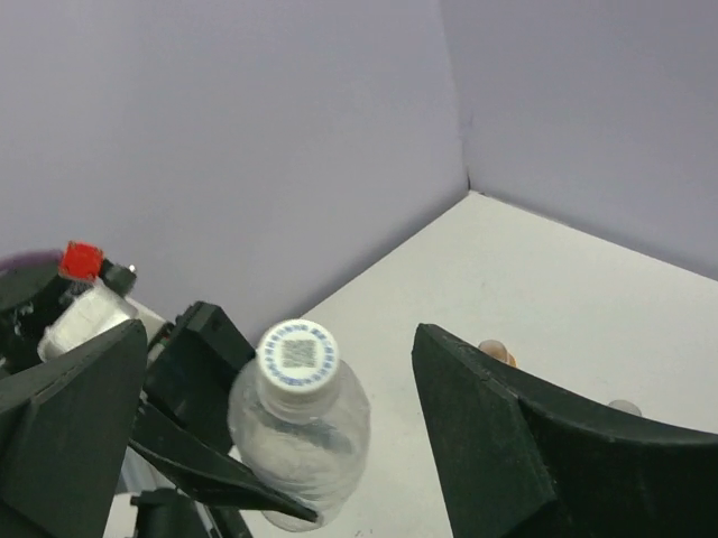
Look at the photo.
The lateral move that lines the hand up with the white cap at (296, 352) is 6mm to the right.
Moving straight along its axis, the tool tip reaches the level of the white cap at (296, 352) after 6mm.
